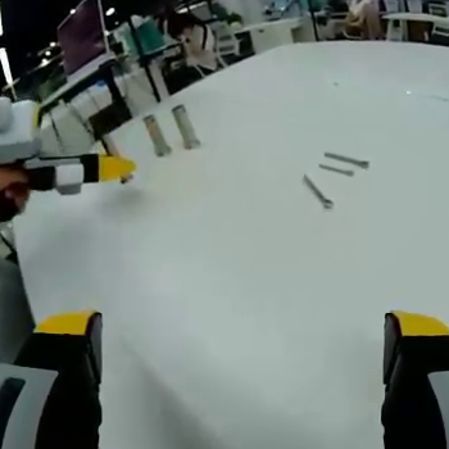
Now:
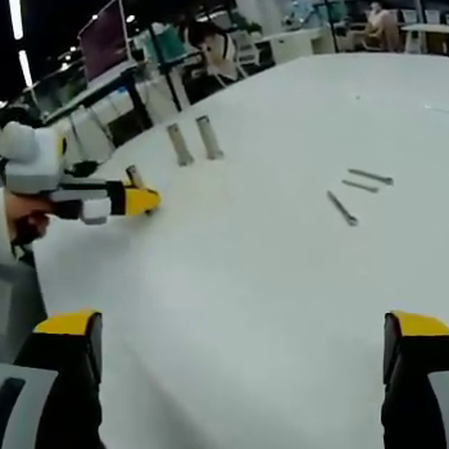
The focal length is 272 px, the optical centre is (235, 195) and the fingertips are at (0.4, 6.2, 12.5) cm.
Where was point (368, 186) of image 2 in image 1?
[344, 169]
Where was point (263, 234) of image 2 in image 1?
[240, 219]
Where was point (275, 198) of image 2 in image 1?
[251, 184]
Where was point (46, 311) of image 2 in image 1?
[31, 307]
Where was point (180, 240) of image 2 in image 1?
[160, 228]
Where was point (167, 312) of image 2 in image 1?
[151, 300]
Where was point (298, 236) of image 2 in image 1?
[274, 221]
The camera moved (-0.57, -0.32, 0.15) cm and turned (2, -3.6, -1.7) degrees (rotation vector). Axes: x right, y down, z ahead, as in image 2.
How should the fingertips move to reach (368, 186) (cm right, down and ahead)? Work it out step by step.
In image 1: (344, 169)
Lens distortion: too large to triangulate
Depth by eye ≈ 25.1 cm
Right of the camera ≈ 13.3 cm
Down from the camera ≈ -0.9 cm
From the fingertips = (right, down, depth) − fingertips = (13.3, -0.9, 25.1) − (0.4, 6.2, 12.5) = (12.9, -7.1, 12.6) cm
Would the fingertips close on that exact spot? no
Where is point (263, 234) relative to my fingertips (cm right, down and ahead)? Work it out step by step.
In image 1: (240, 219)
Lens distortion: small
Without the rotation = (240, 219) rotated by (-2, 3.6, 1.7) degrees = (256, 229)
Shift in x = 256 − 263 = -7 px, too small to triangulate
Depth by eye ≈ 24.2 cm
Right of the camera = (x − centre x) × depth ÷ focal length = (263 − 235) × 24.2 ÷ 272 = 2.5 cm
Down from the camera = (y − centre y) × depth ÷ focal length = (234 − 195) × 24.2 ÷ 272 = 3.5 cm
From the fingertips = (right, down, depth) − fingertips = (2.5, 3.5, 24.2) − (0.4, 6.2, 12.5) = (2.1, -2.7, 11.7) cm
Would the fingertips close on that exact spot? no
